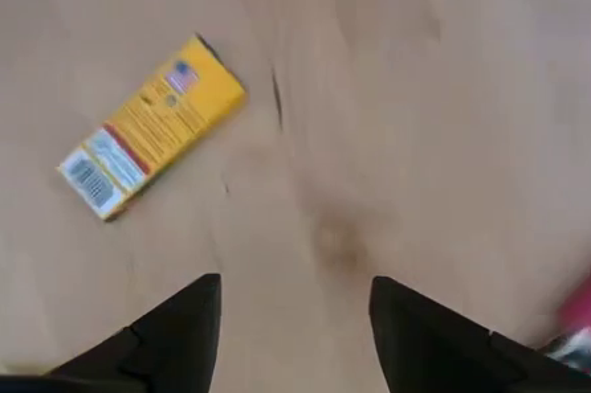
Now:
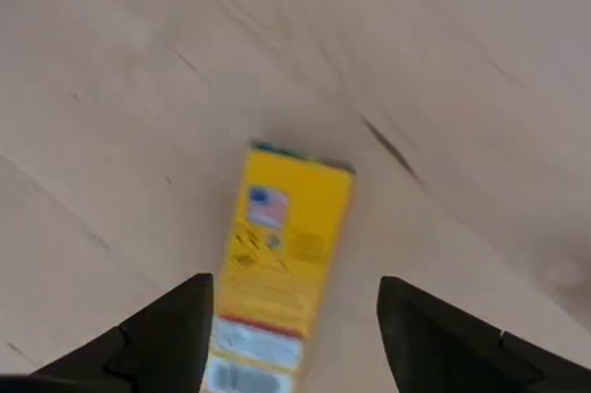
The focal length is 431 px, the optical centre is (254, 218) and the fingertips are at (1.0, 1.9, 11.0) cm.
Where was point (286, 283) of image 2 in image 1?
[161, 131]
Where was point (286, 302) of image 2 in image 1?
[153, 144]
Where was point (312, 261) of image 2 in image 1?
[188, 128]
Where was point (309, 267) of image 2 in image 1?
[183, 131]
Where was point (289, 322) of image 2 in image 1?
[147, 157]
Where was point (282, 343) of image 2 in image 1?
[133, 170]
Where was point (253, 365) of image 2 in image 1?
[104, 172]
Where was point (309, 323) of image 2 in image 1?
[158, 168]
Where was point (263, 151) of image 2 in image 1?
[201, 42]
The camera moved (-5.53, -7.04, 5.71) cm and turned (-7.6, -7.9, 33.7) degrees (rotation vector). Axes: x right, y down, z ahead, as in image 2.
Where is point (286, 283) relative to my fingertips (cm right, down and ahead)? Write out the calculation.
Match in image 1: (161, 131)
Lens distortion: small
Corrected for the turn = (161, 131) rotated by (7.6, 7.9, -33.7) degrees = (168, 126)
Shift in y = 126 − 283 = -157 px
Pixels from centre = 126 − 218 = -92 px
Depth = (focal length × move down − pixels from centre × move ahead) ÷ shift = (431 × (-7.04) − (-92) × 5.71) ÷ (-157) = (-3034.24 − (-525.32)) ÷ (-157) = -2508.92 ÷ (-157) = 16.0 cm
Right of the camera = (x − centre x) × depth ÷ focal length = (286 − 254) × 16.0 ÷ 431 = 1.2 cm
Down from the camera = (y − centre y) × depth ÷ focal length = (283 − 218) × 16.0 ÷ 431 = 2.4 cm
Offset = (right, down, depth) − fingertips = (1.2, 2.4, 16.0) − (1.0, 1.9, 11.0) = (0.2, 0.5, 5.0) cm
Between the fingers? no
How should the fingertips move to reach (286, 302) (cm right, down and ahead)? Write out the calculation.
Match in image 1: (153, 144)
Lens distortion: small
Corrected for the turn = (153, 144) rotated by (7.6, 7.9, -33.7) degrees = (169, 142)
Shift in y = 142 − 302 = -160 px
Pixels from centre = 142 − 218 = -76 px
Depth = (focal length × move down − pixels from centre × move ahead) ÷ shift = (431 × (-7.04) − (-76) × 5.71) ÷ (-160) = (-3034.24 − (-433.96)) ÷ (-160) = -2600.28 ÷ (-160) = 16.3 cm
Right of the camera = (x − centre x) × depth ÷ focal length = (286 − 254) × 16.3 ÷ 431 = 1.2 cm
Down from the camera = (y − centre y) × depth ÷ focal length = (302 − 218) × 16.3 ÷ 431 = 3.2 cm
Offset = (right, down, depth) − fingertips = (1.2, 3.2, 16.3) − (1.0, 1.9, 11.0) = (0.2, 1.3, 5.3) cm
Between the fingers? no
